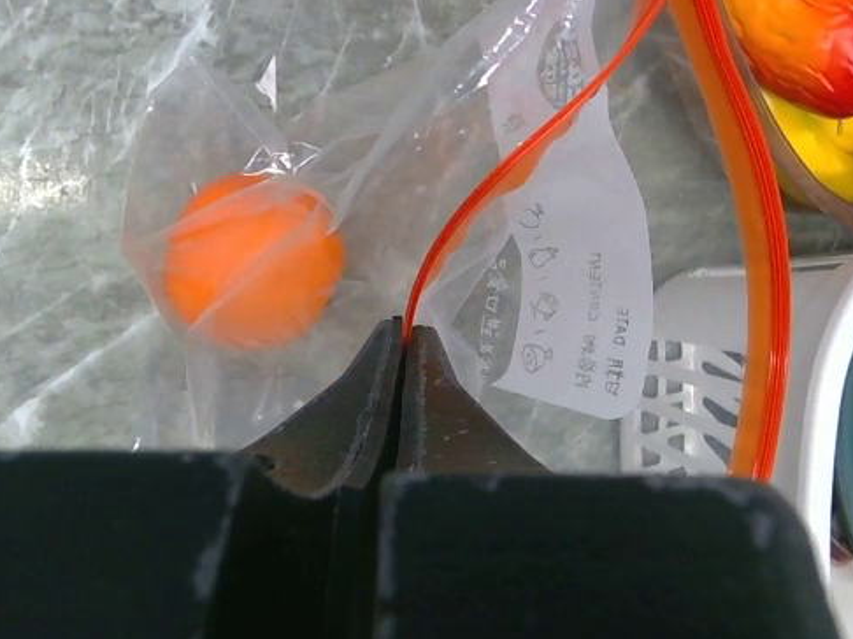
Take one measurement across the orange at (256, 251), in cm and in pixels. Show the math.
Actual size ~ 8.3 cm
Edge pixels: (213, 339), (292, 181)
Size in the image = sqrt((292 - 213)**2 + (339 - 181)**2) = 177 px
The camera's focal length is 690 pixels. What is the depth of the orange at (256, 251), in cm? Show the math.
Depth = focal length * actual size / size in the image = 690 * 8.3 / 177 = 32.4 cm
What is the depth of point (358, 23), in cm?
35.9
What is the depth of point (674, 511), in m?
0.032
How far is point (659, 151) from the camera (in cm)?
44.4
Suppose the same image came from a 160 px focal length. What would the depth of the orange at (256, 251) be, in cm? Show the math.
Depth = focal length * actual size / size in the image = 160 * 8.3 / 177 = 7.5 cm
